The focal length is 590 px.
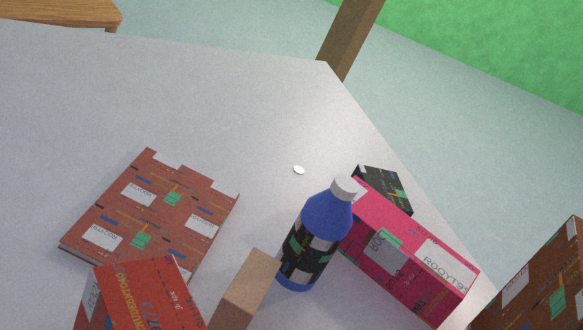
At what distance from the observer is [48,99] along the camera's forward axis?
31.67 inches

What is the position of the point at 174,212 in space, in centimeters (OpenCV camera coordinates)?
(-14.4, 5.9, 71.8)

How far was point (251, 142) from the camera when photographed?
91.3cm

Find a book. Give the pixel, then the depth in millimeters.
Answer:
(152,216), 700 millimeters

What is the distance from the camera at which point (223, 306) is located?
1.929 ft

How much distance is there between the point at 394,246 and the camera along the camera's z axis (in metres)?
0.74

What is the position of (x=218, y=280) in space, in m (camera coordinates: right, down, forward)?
(-0.085, 0.134, 0.679)

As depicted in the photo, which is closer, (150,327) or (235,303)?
(150,327)

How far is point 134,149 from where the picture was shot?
79.5 cm

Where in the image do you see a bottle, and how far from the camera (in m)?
[316,234], 0.657 m

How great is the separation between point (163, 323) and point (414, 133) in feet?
7.79

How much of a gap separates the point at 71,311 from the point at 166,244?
132 mm

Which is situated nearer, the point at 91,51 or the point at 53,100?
the point at 53,100

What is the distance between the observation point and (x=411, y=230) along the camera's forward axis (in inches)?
30.86

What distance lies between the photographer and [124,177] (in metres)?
0.73

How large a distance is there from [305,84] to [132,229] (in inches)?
21.71

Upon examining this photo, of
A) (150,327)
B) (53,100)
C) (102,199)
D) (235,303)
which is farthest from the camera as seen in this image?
(53,100)

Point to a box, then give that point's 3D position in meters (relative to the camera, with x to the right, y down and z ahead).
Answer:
[245, 292], at (-0.047, 0.130, 0.599)

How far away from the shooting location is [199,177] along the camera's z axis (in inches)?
30.92

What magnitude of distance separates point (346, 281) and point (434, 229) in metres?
0.23
